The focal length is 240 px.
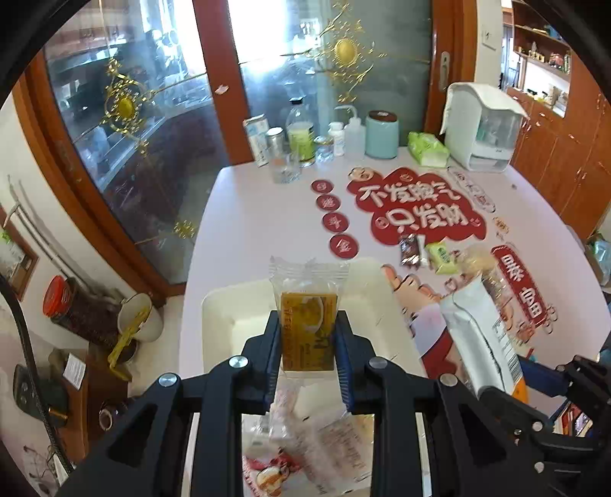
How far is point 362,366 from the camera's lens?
7.8 cm

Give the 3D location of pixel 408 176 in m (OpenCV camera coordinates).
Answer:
(0.289, -0.228, 0.574)

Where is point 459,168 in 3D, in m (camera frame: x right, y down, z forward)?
(0.508, -0.299, 0.605)

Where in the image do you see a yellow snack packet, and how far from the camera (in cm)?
[308, 329], 10.7 cm

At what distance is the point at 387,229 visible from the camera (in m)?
0.456

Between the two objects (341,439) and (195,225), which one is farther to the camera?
(195,225)

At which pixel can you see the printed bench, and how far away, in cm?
(267, 215), 51.3 cm

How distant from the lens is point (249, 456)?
0.201 meters

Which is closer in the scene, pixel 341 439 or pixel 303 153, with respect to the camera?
pixel 341 439

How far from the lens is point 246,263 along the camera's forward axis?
433 mm

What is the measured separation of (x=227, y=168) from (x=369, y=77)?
1.736 feet

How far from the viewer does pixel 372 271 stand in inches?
12.27

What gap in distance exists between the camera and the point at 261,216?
0.511 meters

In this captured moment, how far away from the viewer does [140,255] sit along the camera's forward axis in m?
0.946

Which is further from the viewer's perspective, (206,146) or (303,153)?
(206,146)

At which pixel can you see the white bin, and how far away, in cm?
(228, 306), 31.9 cm

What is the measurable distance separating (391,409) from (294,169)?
601 mm

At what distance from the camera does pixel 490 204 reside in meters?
0.490

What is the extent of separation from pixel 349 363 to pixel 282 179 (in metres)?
0.565

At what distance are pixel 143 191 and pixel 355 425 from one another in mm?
964
